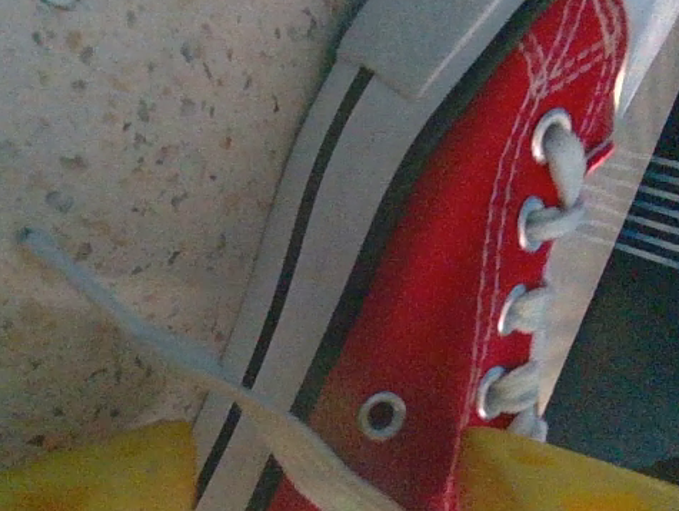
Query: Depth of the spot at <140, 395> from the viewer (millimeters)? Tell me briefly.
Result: Seen from the camera, the spot at <140, 395> lies at a depth of 97 mm.
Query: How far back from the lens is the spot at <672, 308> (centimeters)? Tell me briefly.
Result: The spot at <672, 308> appears at a camera distance of 65.6 cm.
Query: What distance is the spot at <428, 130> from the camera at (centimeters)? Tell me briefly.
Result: The distance between the lens and the spot at <428, 130> is 8.9 cm.
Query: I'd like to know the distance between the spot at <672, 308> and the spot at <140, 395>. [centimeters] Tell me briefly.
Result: The distance of the spot at <672, 308> from the spot at <140, 395> is about 70.1 cm.
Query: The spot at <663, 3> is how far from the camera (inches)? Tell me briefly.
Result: The camera sees the spot at <663, 3> at a depth of 4.4 in.
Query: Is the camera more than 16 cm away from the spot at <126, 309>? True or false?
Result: false
